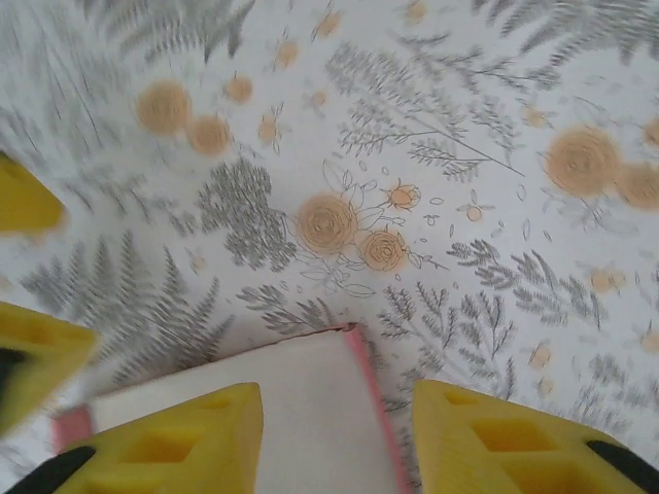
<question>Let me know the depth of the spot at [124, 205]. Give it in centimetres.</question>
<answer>I'd estimate 28.6 centimetres.</answer>
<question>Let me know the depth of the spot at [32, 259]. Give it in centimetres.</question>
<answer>I'd estimate 28.8 centimetres.</answer>
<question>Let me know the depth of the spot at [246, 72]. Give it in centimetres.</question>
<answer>I'd estimate 28.7 centimetres.</answer>
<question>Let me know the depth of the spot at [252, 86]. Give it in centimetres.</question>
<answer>I'd estimate 28.6 centimetres.</answer>
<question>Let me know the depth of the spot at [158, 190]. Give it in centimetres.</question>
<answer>I'd estimate 28.5 centimetres.</answer>
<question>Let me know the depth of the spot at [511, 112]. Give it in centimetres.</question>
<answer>I'd estimate 26.9 centimetres.</answer>
